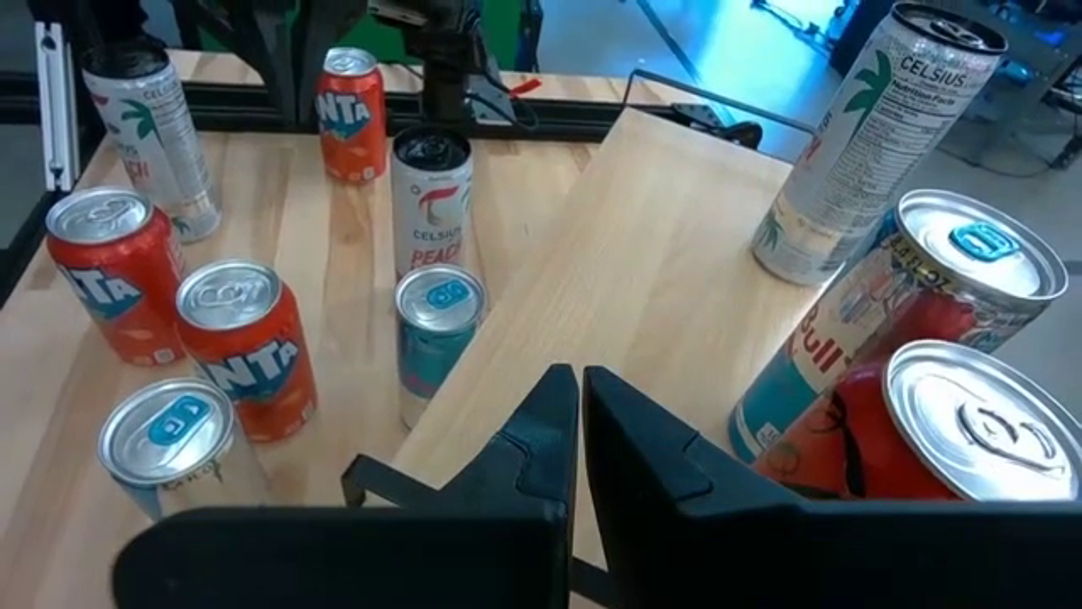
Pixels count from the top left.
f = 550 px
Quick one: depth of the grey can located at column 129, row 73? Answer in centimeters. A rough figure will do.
39 centimeters
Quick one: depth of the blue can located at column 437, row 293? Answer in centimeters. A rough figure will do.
32 centimeters
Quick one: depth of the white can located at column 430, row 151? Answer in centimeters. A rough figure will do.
38 centimeters
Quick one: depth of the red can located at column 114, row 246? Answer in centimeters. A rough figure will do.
32 centimeters
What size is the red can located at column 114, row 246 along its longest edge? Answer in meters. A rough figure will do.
0.13 meters
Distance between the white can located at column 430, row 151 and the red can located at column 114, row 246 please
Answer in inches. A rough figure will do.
8 inches
